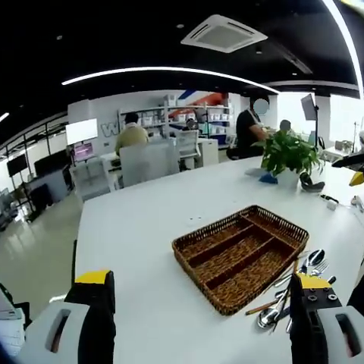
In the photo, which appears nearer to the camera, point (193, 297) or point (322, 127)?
point (193, 297)

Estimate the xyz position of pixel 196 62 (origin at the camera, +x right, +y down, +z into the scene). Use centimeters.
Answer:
(23.7, -297.1, 314.5)

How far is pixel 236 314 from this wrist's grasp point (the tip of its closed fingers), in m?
0.26

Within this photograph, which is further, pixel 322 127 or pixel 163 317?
pixel 322 127

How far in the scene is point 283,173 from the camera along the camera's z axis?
2.522 ft

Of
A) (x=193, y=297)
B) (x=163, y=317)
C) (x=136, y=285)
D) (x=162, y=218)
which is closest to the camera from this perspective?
(x=163, y=317)

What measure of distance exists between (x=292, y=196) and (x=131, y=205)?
0.83 meters

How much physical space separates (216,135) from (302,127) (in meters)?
2.85

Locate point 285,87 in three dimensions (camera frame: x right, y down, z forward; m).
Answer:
(3.367, -3.430, 3.940)

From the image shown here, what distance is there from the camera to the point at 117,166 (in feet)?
10.37

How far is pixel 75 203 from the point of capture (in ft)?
8.88

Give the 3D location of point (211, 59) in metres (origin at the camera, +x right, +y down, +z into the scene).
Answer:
(0.562, -2.979, 2.982)

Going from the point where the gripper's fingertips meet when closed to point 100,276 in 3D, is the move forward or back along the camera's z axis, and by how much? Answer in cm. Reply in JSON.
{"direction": "back", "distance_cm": 3.3}

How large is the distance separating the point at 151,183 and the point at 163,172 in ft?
0.95

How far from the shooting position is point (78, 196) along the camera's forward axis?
1.63 metres

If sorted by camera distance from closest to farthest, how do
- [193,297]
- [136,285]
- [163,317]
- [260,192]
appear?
[163,317] < [193,297] < [136,285] < [260,192]

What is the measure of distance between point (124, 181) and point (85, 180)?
0.85 meters

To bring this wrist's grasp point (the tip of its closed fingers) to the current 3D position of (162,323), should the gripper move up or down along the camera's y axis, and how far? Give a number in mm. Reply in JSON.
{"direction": "down", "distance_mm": 227}

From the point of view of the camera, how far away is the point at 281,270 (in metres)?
0.29

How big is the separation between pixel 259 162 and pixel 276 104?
4936 millimetres

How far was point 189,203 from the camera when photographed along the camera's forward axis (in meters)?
0.73

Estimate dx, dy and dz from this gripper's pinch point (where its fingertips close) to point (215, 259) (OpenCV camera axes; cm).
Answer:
(7.3, 15.3, 27.9)

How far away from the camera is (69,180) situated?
3.43 meters

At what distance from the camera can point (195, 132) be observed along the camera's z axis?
290.6 cm

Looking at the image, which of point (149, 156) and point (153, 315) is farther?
point (149, 156)

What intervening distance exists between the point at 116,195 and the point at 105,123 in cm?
384.6

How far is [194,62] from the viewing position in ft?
10.32
